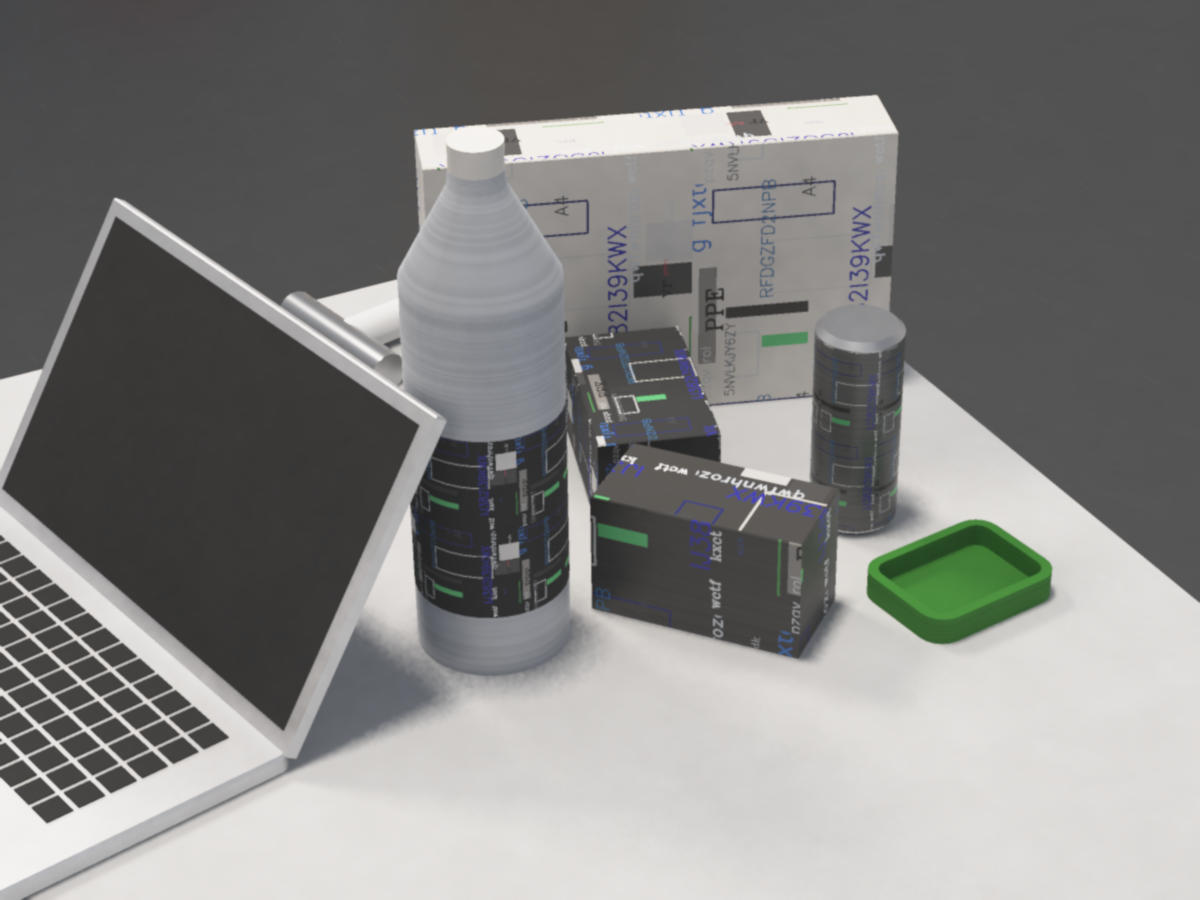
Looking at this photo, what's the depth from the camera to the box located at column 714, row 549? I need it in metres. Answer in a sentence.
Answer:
The box located at column 714, row 549 sits about 1.53 meters away.
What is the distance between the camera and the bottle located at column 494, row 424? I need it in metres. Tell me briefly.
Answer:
Close to 1.45 meters.
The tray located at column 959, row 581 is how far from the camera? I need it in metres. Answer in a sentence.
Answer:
It's 1.61 meters away.
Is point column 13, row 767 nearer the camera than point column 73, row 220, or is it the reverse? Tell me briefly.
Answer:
point column 13, row 767
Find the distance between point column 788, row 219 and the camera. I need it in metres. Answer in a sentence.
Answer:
That's 1.72 meters.
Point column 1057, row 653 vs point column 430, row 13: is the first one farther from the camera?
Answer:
No
